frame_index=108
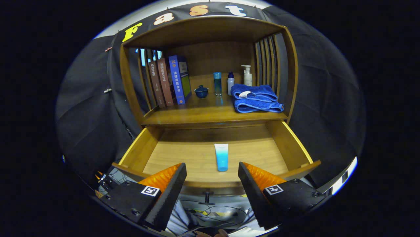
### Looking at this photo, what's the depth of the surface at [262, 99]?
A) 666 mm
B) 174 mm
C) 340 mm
C

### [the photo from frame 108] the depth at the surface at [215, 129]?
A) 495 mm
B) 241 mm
A

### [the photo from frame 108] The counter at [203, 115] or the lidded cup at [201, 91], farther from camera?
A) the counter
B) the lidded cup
B

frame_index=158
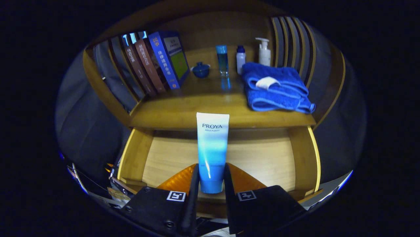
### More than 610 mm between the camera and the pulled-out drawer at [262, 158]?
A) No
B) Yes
A

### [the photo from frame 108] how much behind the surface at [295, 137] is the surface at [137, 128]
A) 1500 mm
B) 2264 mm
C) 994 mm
C

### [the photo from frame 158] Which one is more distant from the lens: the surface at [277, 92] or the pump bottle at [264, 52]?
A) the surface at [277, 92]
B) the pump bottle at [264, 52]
B

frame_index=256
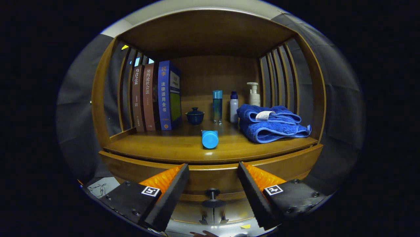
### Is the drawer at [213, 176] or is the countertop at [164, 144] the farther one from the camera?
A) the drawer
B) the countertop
B

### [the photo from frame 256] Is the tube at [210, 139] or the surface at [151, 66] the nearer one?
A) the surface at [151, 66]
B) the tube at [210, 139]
B

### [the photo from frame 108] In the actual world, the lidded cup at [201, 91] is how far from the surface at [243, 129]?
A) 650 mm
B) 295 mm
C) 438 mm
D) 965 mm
B

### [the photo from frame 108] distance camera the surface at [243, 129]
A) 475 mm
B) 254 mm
A

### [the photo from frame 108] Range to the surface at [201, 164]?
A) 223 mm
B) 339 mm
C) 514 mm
B

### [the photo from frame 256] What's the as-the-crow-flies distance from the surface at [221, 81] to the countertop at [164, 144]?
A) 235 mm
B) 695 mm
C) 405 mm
C

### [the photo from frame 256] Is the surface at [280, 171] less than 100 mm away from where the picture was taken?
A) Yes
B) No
B

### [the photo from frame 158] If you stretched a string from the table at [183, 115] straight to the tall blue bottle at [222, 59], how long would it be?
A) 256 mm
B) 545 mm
A

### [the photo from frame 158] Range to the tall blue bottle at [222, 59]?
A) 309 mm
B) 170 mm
A

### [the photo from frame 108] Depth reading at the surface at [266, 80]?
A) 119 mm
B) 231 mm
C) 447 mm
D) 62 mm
C

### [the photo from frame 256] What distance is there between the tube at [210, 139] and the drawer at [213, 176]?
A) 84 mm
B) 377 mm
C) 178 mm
A

